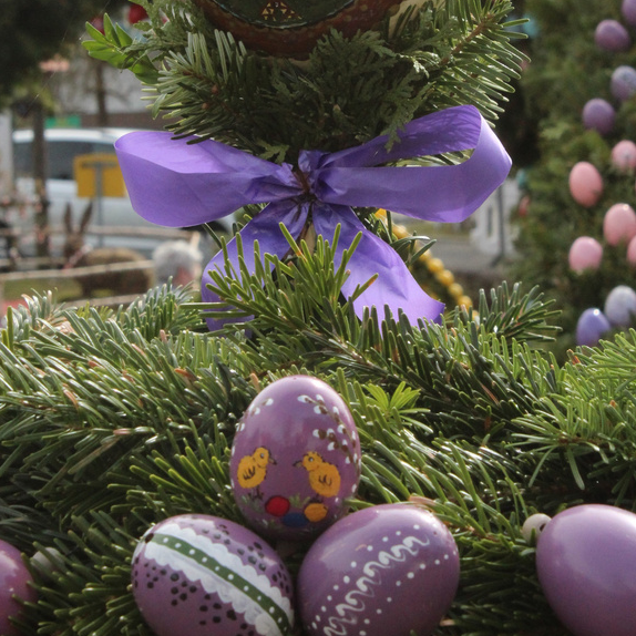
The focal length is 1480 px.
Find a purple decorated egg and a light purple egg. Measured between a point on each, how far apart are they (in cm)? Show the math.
Purple decorated egg: at (378, 581), depth ≈ 46.1 cm
Light purple egg: at (295, 459), depth ≈ 48.0 cm
Gap in the image plane ≈ 4.4 cm
Depth gap = 48.0 - 46.1 = 1.9 cm
Straight-line distance = sqrt(gap in the image plane^2 + depth gap^2) = sqrt(4.4^2 + 1.9^2) = 4.8 cm
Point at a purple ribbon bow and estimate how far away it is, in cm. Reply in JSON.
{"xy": [324, 195], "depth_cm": 69.0}
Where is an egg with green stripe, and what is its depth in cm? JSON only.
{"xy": [213, 591], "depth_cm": 46.1}
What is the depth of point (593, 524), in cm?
46.8
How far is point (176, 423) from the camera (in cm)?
53.1
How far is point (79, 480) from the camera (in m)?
0.526
